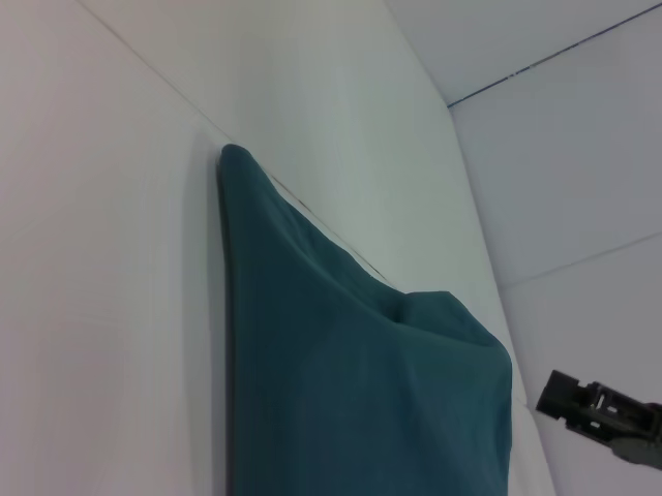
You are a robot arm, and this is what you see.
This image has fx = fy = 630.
The estimated depth of pixel (119, 370) from the camera is 24 centimetres.
distance from pixel (31, 326) to pixel (98, 153) is roughly 9 centimetres
In the depth comparison of pixel (210, 133) and pixel (40, 355), the closer one is pixel (40, 355).
Pixel (632, 475) appears at a camera distance of 75 centimetres.
A straight line from pixel (392, 218) to pixel (40, 355) would be 43 centimetres long.
